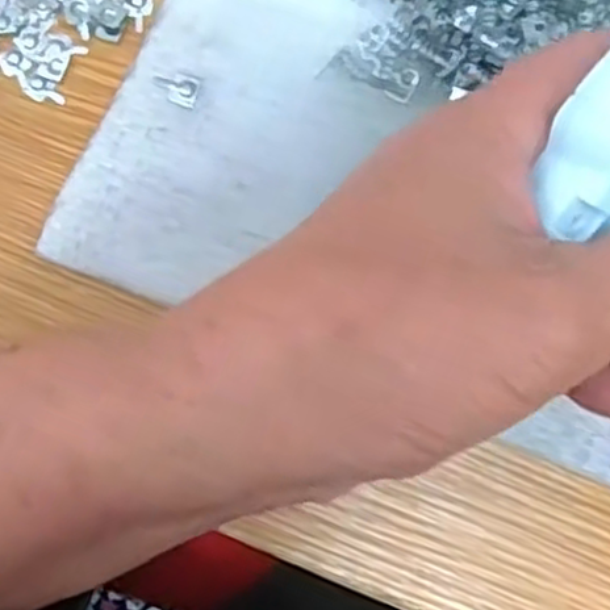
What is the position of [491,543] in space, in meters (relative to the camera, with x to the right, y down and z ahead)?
(0.054, 0.069, 0.280)

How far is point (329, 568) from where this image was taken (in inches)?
11.03

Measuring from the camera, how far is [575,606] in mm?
281

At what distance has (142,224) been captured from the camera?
271mm

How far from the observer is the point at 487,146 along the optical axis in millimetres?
194

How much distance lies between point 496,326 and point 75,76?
172 mm

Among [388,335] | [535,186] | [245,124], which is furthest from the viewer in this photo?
[245,124]

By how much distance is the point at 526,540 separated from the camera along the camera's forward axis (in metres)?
0.280

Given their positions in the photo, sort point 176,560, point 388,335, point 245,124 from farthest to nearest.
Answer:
1. point 176,560
2. point 245,124
3. point 388,335

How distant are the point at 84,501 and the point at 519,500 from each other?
14.6cm

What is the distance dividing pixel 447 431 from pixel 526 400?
1.7cm

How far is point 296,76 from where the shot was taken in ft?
0.899

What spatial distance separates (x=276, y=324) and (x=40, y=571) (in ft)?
0.265

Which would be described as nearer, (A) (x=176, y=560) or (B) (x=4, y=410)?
(B) (x=4, y=410)

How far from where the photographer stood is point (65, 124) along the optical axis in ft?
0.917

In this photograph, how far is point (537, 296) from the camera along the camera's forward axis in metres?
0.176

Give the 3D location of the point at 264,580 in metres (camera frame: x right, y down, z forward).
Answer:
(-0.022, 0.145, 0.501)

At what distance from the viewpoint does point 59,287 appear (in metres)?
0.274

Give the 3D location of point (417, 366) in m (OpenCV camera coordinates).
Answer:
(0.021, 0.011, 0.172)

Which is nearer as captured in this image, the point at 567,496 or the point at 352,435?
the point at 352,435

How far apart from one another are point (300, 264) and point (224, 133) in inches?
4.22

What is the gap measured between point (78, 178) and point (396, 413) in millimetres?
142

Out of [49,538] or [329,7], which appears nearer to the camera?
[49,538]
